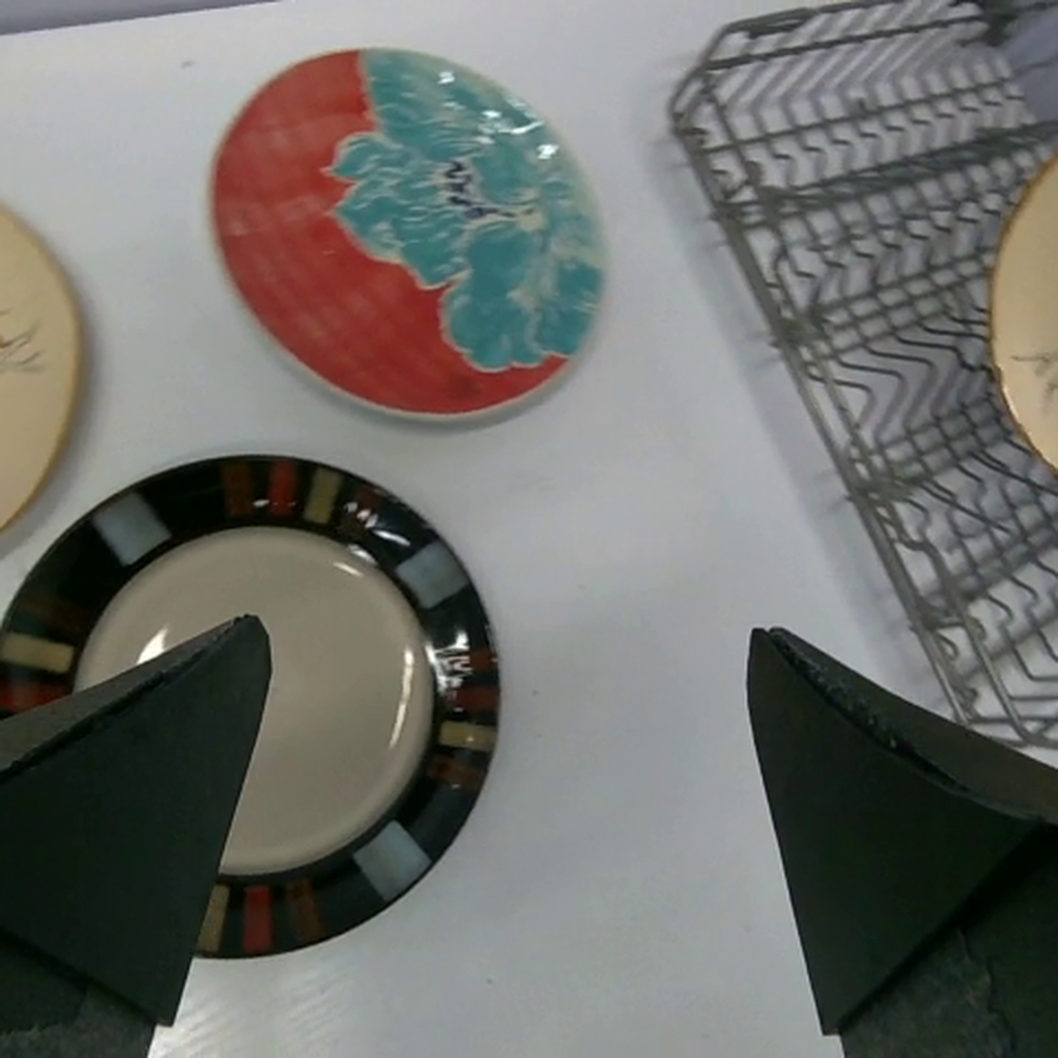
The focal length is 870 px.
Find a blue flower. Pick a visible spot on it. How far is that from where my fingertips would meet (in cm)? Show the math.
Where the fingertips would meet: at (504, 637), depth ≈ 14.9 cm
Blue flower: at (466, 197), depth ≈ 49.2 cm
Ahead = object depth - fingertip depth = 49.2 - 14.9 = 34.3 cm
Right of the fingertips ≈ -3.6 cm
Down from the fingertips ≈ -21.0 cm
Total distance = sqrt(ahead^2 + right^2 + down^2) = sqrt(34.3^2 + (-3.6)^2 + (-21.0)^2) = 40.4 cm
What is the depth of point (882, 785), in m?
0.091
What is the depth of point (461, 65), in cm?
49.1
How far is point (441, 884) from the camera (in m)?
0.421
